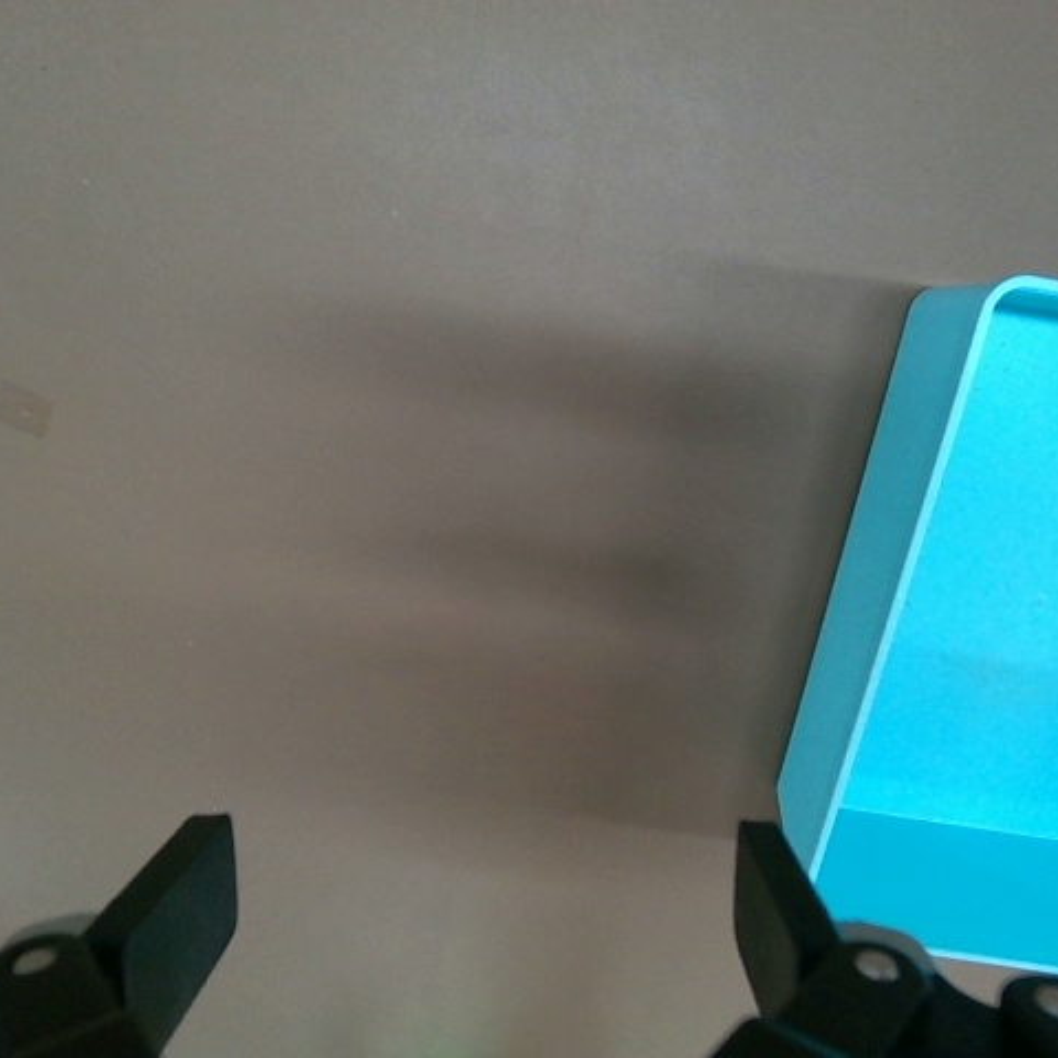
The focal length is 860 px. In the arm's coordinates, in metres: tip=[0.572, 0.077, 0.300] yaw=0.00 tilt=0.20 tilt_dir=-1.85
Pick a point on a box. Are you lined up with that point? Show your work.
Box: at (1008, 662)
Spot straight below the gripper: (553, 474)
Offset right in the picture ≈ 0.253 m
Offset up in the picture ≈ -0.108 m
Picture right, in the arm's axes = (cos(yaw), sin(yaw)) = (cos(0.00), sin(0.00)) = (1.000, 0.000)
Picture up, in the arm's axes = (-sin(yaw), cos(yaw)) = (0.000, 1.000)
Move = offset right * picture right + offset up * picture up = 0.253 * (1.000, 0.000) + (-0.108) * (0.000, 1.000) = (0.253, -0.108) m
New position = tip + move = (0.572, 0.077) + (0.253, -0.108) = (0.825, -0.031) m
Length of the move = sqrt(0.253^2 + (-0.108)^2) = 0.275 m
Lined up (within 0.02 m)? 0.275 >= 0.02, so no
